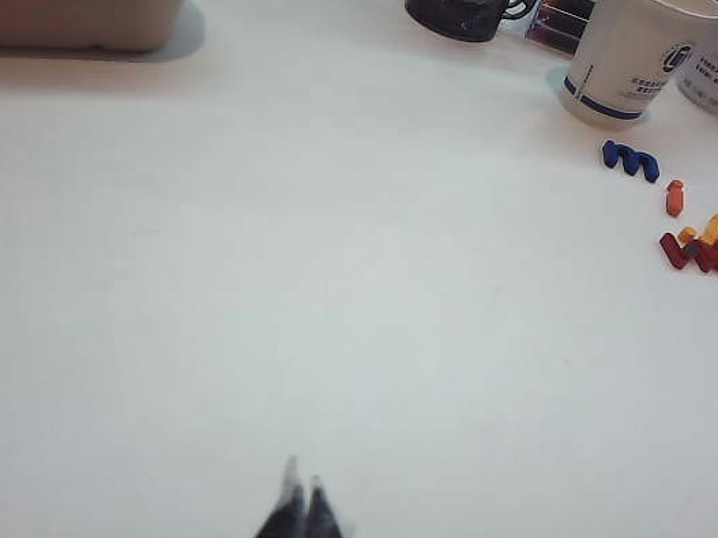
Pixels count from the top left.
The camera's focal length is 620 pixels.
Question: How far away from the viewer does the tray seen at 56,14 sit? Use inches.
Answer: 11.3 in

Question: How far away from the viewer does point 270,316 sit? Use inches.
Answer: 9.0 in

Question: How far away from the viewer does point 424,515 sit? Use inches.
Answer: 7.5 in

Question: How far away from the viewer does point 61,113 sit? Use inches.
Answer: 10.9 in

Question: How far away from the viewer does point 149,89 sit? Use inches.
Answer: 12.0 in

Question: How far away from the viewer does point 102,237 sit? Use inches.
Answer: 9.2 in

